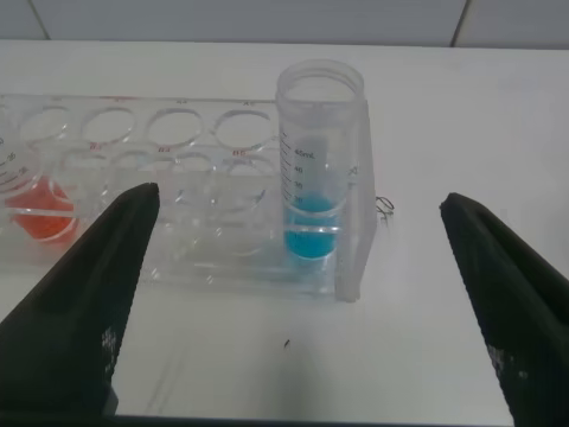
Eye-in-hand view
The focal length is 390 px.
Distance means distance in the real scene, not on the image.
### how far between the spot at x=77, y=337 and the spot at x=332, y=90
Roughly is fine.
110 millimeters

### I'd like the distance from the camera to the spot at x=77, y=337. Roughly is fine.
70 millimeters

### Estimate how far from the lens the spot at x=426, y=62 is. Roughly is fine.
350 millimeters

### What's the distance to the spot at x=526, y=278 from the camera position? Roughly is fine.
86 millimeters

### Camera distance of the spot at x=74, y=50? Roughly is fine.
375 millimeters

